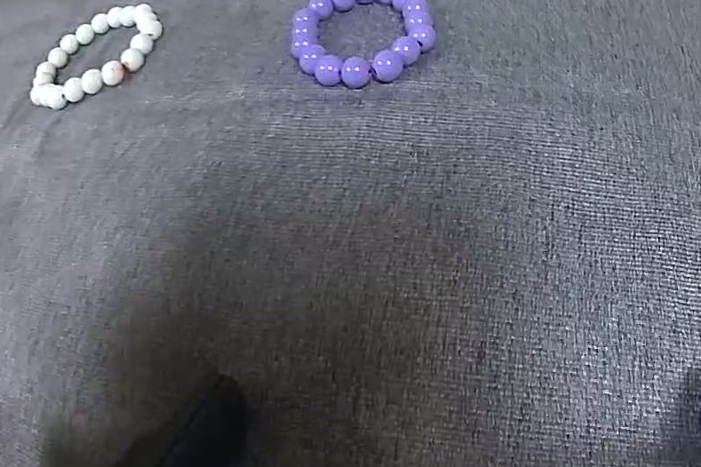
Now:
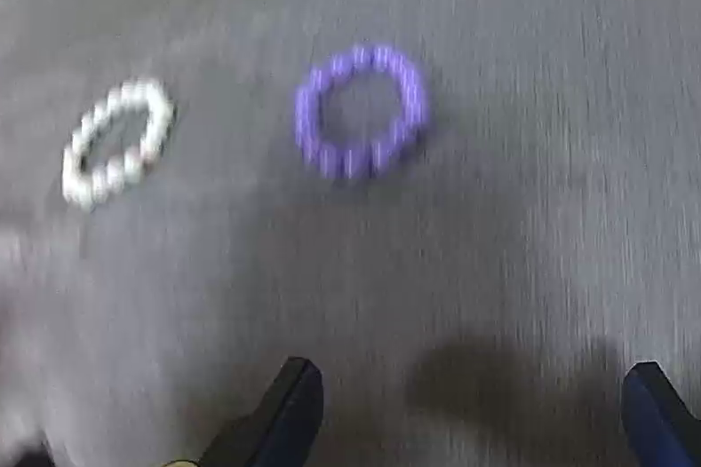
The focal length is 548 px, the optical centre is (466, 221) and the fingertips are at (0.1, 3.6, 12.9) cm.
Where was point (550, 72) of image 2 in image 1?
[553, 22]
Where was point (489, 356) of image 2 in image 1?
[487, 259]
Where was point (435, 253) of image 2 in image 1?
[433, 158]
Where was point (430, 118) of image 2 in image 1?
[434, 41]
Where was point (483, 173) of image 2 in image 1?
[485, 91]
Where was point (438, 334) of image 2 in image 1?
[433, 235]
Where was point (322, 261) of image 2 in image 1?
[307, 162]
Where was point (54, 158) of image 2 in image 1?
[25, 75]
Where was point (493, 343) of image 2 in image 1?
[493, 245]
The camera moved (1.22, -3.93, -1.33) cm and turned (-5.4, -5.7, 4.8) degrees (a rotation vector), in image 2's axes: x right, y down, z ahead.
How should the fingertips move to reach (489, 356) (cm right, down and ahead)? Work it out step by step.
In image 1: (487, 259)
Lens distortion: small
Corrected for the turn = (487, 259) rotated by (5.4, 5.7, -4.8) degrees = (543, 203)
Shift in y = 203 - 356 = -153 px
Pixels from centre = 203 - 221 = -18 px
Depth = (focal length · move down - pixels from centre · move ahead) / shift = (548 · (-3.93) - (-18) · (-1.33)) / (-153) = (-2153.64 - 23.94) / (-153) = -2177.58 / (-153) = 14.2 cm
Right of the camera = (x - centre x) · depth / focal length = (489 - 466) · 14.2 / 548 = 0.6 cm
Down from the camera = (y - centre y) · depth / focal length = (356 - 221) · 14.2 / 548 = 3.5 cm
Offset = (right, down, depth) - fingertips = (0.6, 3.5, 14.2) - (0.1, 3.6, 12.9) = (0.5, -0.1, 1.3) cm
Would the fingertips close on that exact spot? maybe
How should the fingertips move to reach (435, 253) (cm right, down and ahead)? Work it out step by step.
In image 1: (433, 158)
Lens distortion: small
Corrected for the turn = (433, 158) rotated by (5.4, 5.7, -4.8) degrees = (480, 106)
Shift in y = 106 - 253 = -147 px
Pixels from centre = 106 - 221 = -115 px
Depth = (focal length · move down - pixels from centre · move ahead) / shift = (548 · (-3.93) - (-115) · (-1.33)) / (-147) = (-2153.64 - 152.95) / (-147) = -2306.59 / (-147) = 15.7 cm
Right of the camera = (x - centre x) · depth / focal length = (435 - 466) · 15.7 / 548 = -0.9 cm
Down from the camera = (y - centre y) · depth / focal length = (253 - 221) · 15.7 / 548 = 0.9 cm
Offset = (right, down, depth) - fingertips = (-0.9, 0.9, 15.7) - (0.1, 3.6, 12.9) = (-1.0, -2.7, 2.8) cm
Would the fingertips close on that exact spot? no
